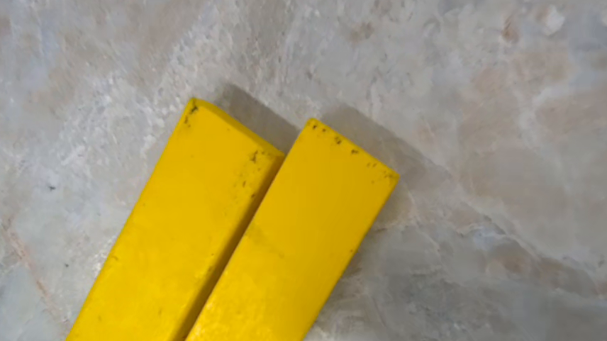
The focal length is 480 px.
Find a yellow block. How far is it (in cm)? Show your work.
Location: (213, 169)
Endpoints: (120, 234), (212, 285)
Span in pixels = √((212 − 120)² + (285 − 234)²) = 105 px
Real span ≈ 3.1 cm
Distance = focal length × real span / span in pixels = 480 × 3.1 / 105 = 14.2 cm
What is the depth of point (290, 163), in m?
0.134
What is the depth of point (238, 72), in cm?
14.8
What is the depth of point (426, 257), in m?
0.146
